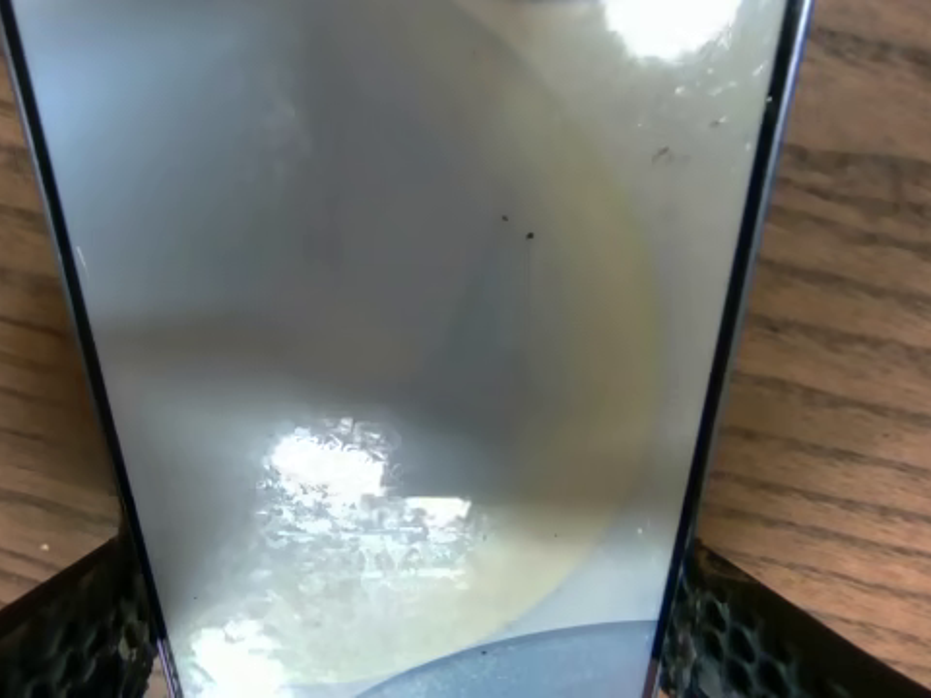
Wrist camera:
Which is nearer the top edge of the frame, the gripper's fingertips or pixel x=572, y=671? The gripper's fingertips are closer to the top edge than pixel x=572, y=671.
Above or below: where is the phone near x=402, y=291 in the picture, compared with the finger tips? In the picture, the phone near x=402, y=291 is above the finger tips.
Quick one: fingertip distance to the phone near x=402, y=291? It's 4.7 cm.
